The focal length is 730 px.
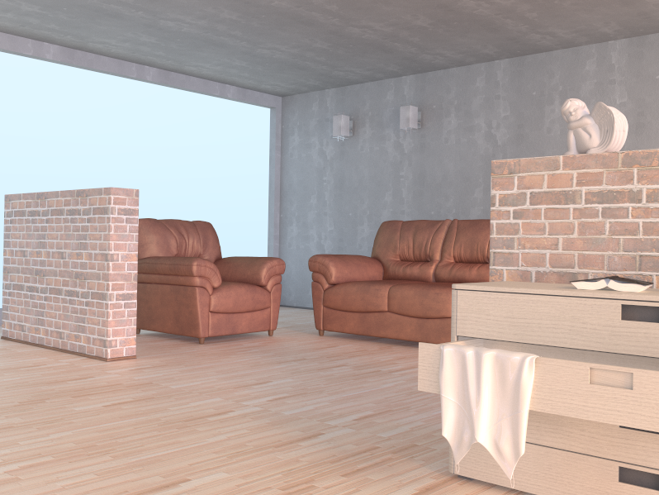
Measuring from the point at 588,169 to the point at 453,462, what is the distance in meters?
1.08

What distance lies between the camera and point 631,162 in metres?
2.40

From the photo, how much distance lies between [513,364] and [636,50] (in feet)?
16.0

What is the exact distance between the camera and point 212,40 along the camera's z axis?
628cm

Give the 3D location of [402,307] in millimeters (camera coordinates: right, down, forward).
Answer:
(529, 436, 5311)

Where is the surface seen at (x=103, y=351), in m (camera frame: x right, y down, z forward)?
(-1.38, 0.63, 4.46)

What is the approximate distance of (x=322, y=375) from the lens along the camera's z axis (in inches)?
161

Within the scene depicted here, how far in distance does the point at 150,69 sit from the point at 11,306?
9.85 ft

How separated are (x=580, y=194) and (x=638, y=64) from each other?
4.02 metres

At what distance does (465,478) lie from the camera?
2.32 meters

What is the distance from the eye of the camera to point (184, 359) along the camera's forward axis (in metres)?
4.59

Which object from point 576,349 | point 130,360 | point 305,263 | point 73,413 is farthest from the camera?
point 305,263

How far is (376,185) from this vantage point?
7690 mm

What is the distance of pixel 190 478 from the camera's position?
2264 millimetres

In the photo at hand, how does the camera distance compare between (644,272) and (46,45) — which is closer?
(644,272)

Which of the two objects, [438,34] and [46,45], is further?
[46,45]

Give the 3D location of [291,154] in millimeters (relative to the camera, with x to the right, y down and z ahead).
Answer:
(-438, -1087, 8514)

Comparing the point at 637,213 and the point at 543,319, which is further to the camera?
the point at 637,213

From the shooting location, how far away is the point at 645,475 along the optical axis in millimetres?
1956

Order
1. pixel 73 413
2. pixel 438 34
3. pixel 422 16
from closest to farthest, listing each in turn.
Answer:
pixel 73 413, pixel 422 16, pixel 438 34

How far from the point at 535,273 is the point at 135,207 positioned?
2.77m

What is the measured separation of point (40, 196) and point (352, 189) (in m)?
3.67

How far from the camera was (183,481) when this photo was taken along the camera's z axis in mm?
2240
